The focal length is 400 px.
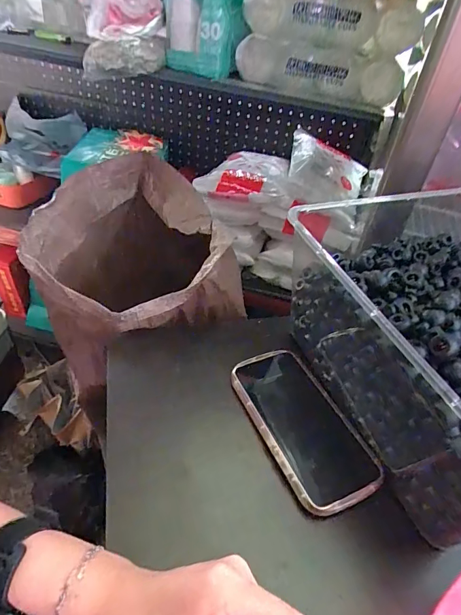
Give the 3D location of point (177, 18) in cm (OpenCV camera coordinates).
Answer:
(-9.7, -53.3, 73.1)

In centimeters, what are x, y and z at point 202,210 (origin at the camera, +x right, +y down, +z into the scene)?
(-4.6, -16.3, 66.7)

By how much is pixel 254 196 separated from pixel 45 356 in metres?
0.923

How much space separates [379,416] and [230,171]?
27.15 inches

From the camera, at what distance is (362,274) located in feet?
1.141

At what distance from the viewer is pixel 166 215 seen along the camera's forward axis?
2.225 feet

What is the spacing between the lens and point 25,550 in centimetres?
25.2

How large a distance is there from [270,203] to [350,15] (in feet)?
1.082

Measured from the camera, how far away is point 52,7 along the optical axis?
767 mm

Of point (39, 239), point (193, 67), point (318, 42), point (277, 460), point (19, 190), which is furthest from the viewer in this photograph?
point (19, 190)

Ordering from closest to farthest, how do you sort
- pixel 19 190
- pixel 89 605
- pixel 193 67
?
pixel 89 605
pixel 193 67
pixel 19 190

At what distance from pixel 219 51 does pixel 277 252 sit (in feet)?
1.322

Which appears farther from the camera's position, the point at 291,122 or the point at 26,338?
the point at 26,338

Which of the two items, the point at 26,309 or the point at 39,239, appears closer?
the point at 39,239

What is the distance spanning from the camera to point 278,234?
2.952 feet

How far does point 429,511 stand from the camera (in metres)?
0.294

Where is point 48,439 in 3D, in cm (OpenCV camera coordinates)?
(-54.6, 39.7, 119.1)

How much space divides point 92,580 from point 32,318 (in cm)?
114.8

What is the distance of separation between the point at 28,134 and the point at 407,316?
1.175 metres

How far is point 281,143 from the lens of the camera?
3.359ft

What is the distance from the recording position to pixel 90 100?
105.3 cm

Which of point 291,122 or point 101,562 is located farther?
point 291,122

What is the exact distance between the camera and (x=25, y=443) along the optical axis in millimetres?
1161
